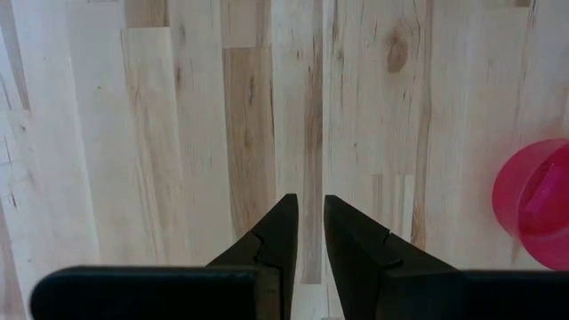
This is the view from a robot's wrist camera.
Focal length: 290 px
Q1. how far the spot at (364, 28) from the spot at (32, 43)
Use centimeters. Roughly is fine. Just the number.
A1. 29

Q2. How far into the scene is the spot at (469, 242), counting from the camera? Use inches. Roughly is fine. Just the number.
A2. 11

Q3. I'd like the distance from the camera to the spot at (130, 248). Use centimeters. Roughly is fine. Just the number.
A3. 29

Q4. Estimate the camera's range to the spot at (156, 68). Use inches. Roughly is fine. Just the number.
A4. 10

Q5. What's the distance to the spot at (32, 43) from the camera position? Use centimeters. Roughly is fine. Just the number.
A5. 25

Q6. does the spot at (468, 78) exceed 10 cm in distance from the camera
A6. Yes.

